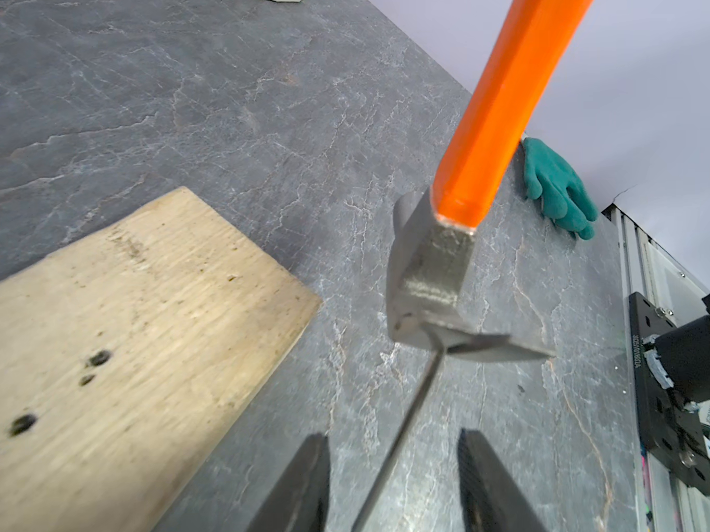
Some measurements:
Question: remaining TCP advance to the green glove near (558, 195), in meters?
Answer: The green glove near (558, 195) is 0.327 m ahead.

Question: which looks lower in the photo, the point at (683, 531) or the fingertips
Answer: In the photo, the point at (683, 531) appears lower than the fingertips.

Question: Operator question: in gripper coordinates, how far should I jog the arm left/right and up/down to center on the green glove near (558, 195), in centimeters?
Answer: You'd move 19.6 cm right and 3.8 cm down.

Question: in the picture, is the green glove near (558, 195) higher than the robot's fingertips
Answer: Yes.

